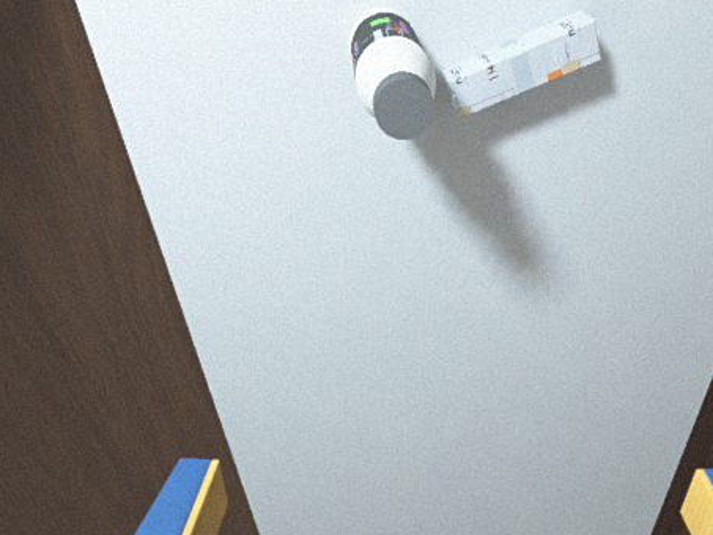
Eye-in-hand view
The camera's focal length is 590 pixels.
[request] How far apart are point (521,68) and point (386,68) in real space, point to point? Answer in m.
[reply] 0.127 m
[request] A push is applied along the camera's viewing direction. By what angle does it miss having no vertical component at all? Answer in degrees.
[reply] 57 degrees
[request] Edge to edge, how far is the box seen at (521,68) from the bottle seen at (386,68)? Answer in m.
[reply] 0.022 m
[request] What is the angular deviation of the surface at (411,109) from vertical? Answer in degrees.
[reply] 90 degrees
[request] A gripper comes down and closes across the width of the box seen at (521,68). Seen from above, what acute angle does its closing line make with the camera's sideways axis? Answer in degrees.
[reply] 70 degrees
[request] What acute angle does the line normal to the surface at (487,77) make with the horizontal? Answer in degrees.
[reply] 89 degrees
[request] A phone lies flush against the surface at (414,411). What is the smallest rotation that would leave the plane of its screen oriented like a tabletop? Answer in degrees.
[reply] 0 degrees
